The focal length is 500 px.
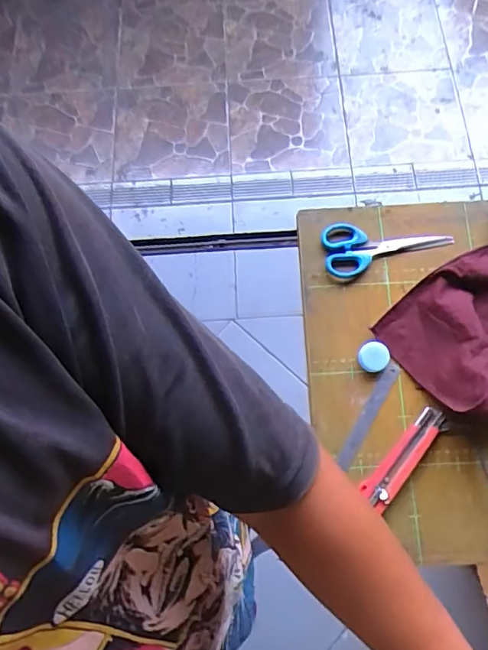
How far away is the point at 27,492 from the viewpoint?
214 mm

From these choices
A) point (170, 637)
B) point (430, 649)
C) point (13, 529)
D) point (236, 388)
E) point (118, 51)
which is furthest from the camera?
point (118, 51)

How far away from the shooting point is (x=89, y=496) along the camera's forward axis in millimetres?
247

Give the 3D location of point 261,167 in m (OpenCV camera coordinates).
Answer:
(0.056, -0.512, 1.608)

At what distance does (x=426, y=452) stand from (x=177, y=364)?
0.368 meters

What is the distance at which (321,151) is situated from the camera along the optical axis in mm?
1616

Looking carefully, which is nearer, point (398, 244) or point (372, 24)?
point (398, 244)

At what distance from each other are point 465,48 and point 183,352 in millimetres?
1887

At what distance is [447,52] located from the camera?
164.8 centimetres

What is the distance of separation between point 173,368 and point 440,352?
0.381 meters

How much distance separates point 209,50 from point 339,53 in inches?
19.03

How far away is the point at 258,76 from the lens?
170.6 centimetres

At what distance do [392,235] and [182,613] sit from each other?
1.500ft

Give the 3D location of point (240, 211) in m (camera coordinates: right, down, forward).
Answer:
(-0.011, -0.359, 1.568)

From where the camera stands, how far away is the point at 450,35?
5.632 feet

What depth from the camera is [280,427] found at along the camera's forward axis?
299mm

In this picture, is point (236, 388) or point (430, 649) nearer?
point (236, 388)

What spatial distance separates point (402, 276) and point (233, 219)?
41.27 inches

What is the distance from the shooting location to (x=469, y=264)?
0.558 meters

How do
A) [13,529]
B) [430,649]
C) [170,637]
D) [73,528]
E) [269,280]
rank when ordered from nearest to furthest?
[13,529] → [73,528] → [430,649] → [170,637] → [269,280]

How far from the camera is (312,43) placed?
169.7 cm

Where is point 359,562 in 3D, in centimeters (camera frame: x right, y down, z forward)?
(7.1, 14.7, 30.6)

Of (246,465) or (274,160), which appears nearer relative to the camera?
(246,465)
